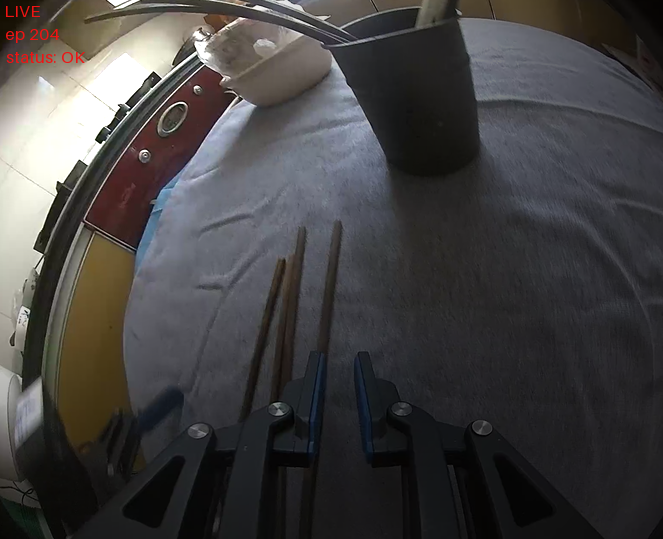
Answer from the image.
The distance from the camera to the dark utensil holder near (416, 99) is 11.4cm.
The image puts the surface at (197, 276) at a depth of 24.2cm.
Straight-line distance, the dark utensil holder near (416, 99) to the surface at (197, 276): 24.2cm.
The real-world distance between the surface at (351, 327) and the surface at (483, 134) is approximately 17.4cm.
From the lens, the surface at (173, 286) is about 26.2cm away.
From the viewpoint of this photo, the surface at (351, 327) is 14.7cm away.
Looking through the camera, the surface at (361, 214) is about 17.7cm away.
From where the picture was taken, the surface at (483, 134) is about 15.8cm away.
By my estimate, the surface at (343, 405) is 12.9cm from the camera.
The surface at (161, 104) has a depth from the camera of 40.7cm.
